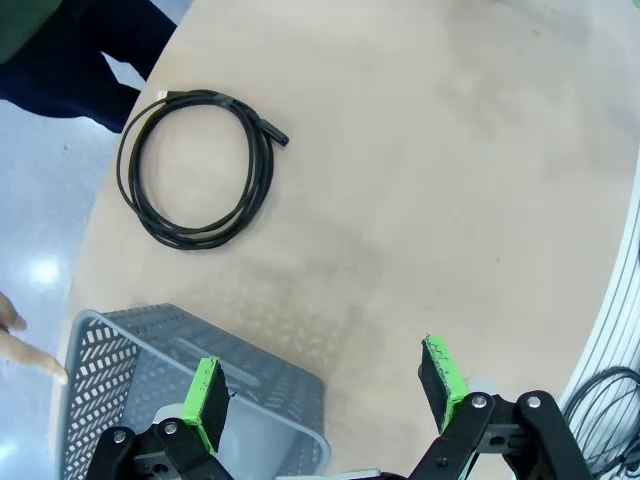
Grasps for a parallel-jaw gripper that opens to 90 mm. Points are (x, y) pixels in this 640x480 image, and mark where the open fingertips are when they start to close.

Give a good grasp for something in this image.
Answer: [[147, 242], [166, 203]]

